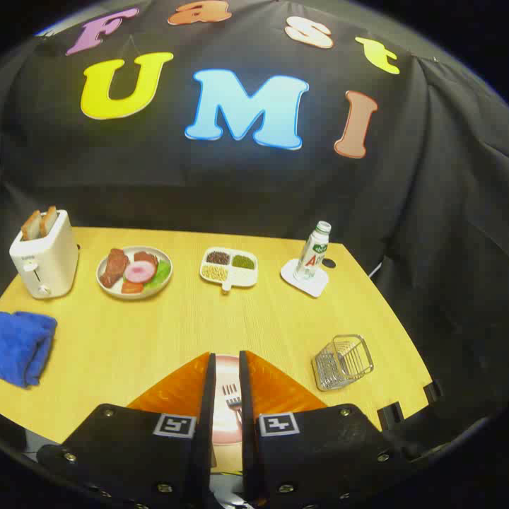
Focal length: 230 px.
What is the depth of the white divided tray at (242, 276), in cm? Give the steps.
Actual span ≈ 16.5 cm
Opposite edges: (200, 265), (258, 275)
Span in pixels = √((258 − 200)² + (275 − 265)²) = 59 px
Distance from the camera = focal length × actual span ÷ span in pixels = 230 × 16.5 ÷ 59 = 64.3 cm
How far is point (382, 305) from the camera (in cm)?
61.1
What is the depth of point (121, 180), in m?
0.638
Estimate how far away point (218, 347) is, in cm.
42.2
